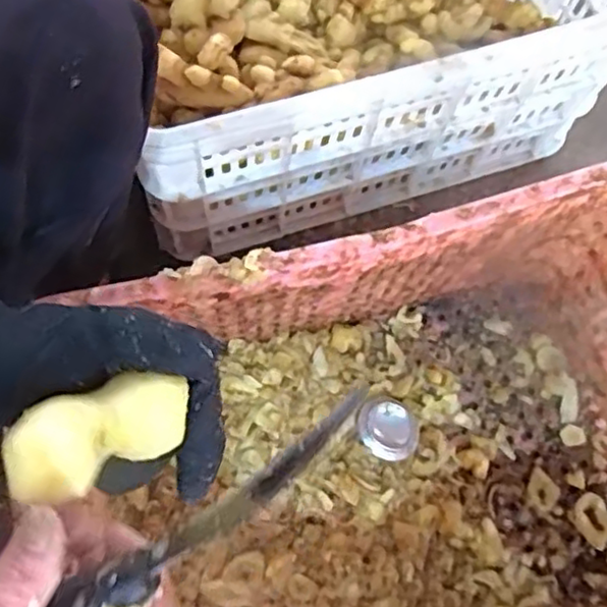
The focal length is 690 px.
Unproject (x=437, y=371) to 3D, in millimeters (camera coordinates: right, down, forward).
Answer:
(140, 69, 760)

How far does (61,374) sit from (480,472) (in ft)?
1.711

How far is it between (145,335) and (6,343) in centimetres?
6.6

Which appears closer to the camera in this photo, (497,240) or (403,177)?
(497,240)

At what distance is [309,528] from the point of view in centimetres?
66.9

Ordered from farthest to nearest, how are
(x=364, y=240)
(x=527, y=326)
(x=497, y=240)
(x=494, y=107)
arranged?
(x=527, y=326)
(x=494, y=107)
(x=497, y=240)
(x=364, y=240)

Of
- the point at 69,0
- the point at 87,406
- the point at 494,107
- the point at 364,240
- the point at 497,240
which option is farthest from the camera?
the point at 494,107

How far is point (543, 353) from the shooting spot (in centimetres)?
75.8

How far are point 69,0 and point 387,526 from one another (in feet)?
1.757

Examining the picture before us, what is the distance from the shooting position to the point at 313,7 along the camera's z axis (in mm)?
770

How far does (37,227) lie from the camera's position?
441mm

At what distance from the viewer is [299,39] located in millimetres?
709

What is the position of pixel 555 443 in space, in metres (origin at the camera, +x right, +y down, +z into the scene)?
(0.254, 0.138, 0.746)

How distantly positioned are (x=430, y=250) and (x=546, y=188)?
98 mm

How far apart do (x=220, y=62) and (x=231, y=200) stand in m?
0.139

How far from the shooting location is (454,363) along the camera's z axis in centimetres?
76.5

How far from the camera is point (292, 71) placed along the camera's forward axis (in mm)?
656

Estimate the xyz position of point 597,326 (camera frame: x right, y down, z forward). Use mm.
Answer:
(278, 19, 690)

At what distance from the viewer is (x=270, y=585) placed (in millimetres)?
654

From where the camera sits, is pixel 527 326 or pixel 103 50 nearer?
pixel 103 50

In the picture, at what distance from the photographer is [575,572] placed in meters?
0.718

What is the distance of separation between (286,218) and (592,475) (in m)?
0.408
